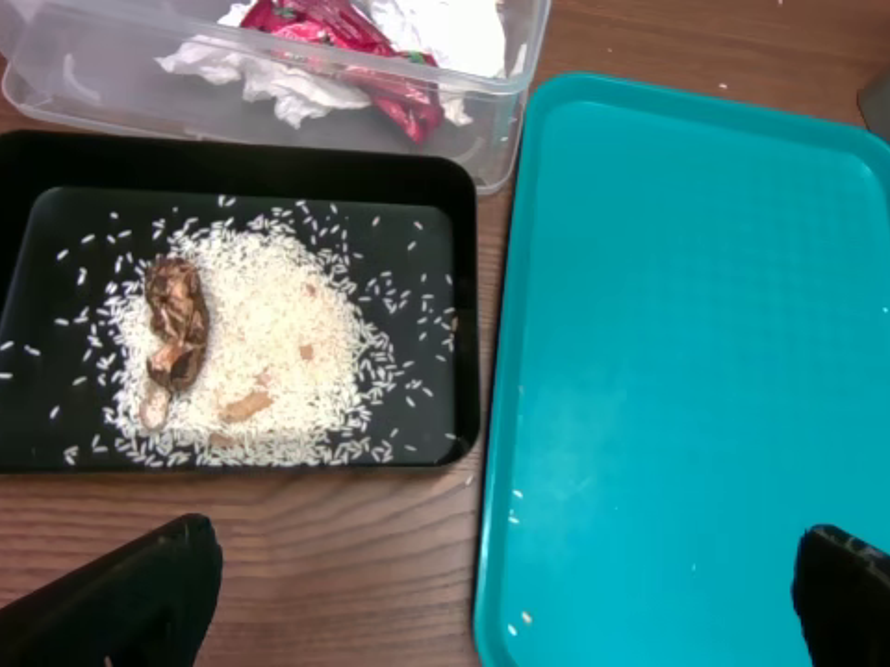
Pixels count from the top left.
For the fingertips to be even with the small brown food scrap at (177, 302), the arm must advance twenty-two centimetres.
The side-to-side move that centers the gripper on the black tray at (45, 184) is twenty-seven centimetres to the left.
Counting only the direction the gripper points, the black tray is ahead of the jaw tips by twenty-eight centimetres.
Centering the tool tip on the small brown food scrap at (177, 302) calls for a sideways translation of eighteen centimetres to the left.
